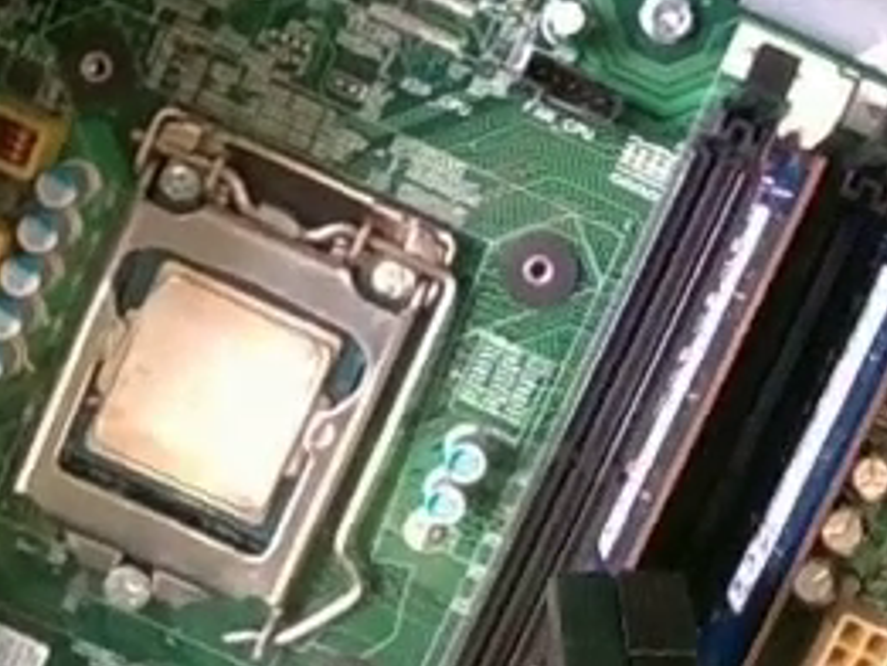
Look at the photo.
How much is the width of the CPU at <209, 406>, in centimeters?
It measures about 3.2 cm.
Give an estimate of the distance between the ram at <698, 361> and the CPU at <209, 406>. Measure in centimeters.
Close to 7.7 cm.
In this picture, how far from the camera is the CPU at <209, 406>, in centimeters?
I'd estimate 20.7 cm.
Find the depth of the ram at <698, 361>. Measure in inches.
Looks like 7.2 in.
